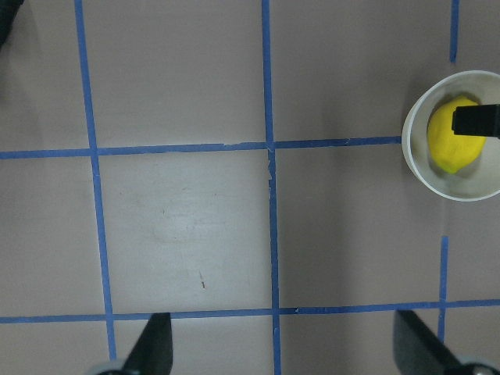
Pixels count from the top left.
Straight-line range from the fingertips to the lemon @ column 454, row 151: 0.373 m.
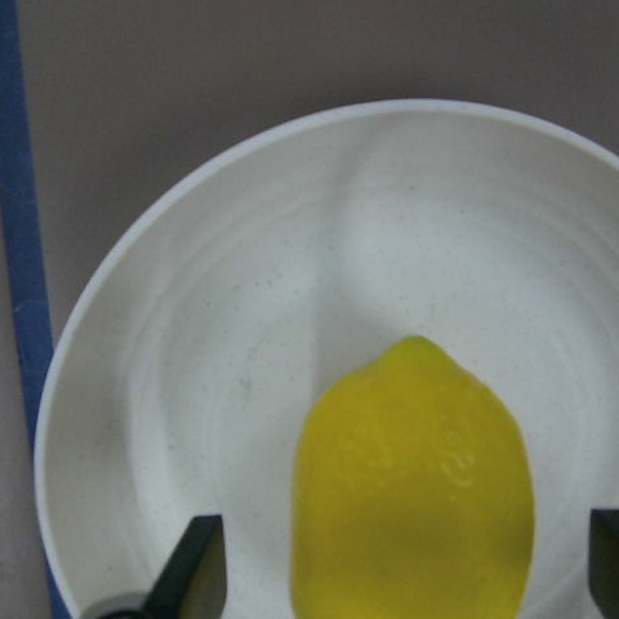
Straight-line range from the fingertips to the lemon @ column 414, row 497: 0.036 m.
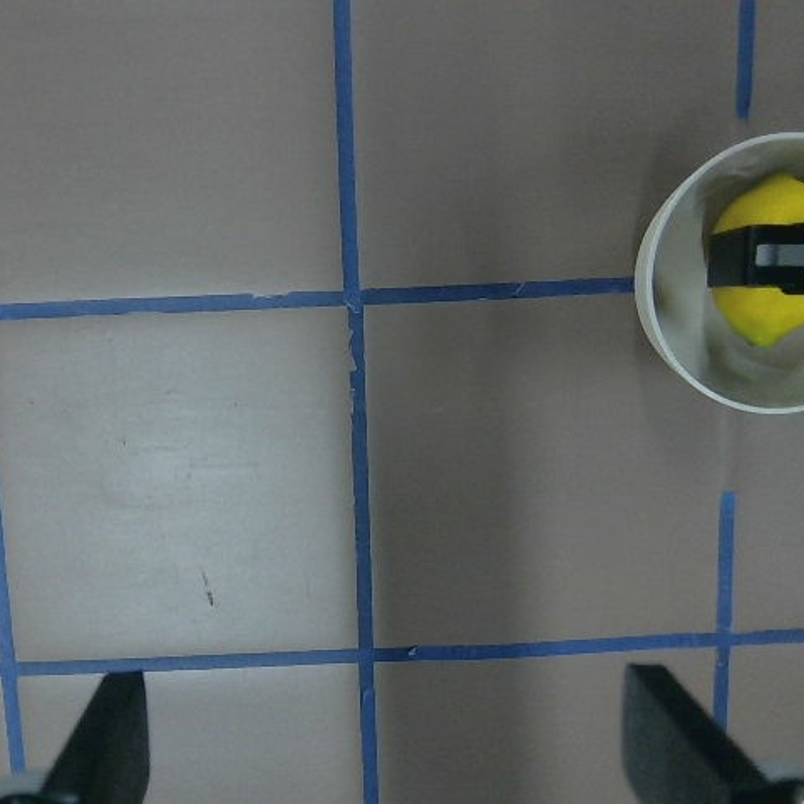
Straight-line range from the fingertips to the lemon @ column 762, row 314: 0.377 m.
